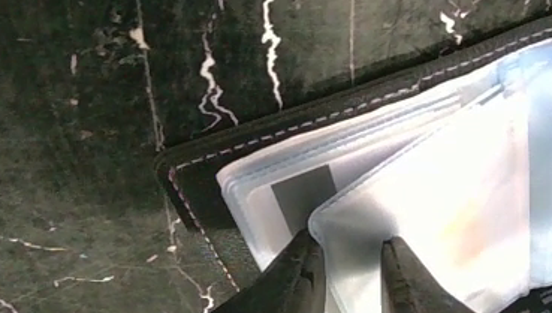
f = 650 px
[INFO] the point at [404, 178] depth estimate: 0.144 metres
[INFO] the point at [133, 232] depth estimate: 0.154 metres
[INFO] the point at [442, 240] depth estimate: 0.159 metres
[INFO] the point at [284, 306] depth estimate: 0.097 metres
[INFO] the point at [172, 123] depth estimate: 0.135 metres
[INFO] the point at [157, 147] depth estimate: 0.139 metres
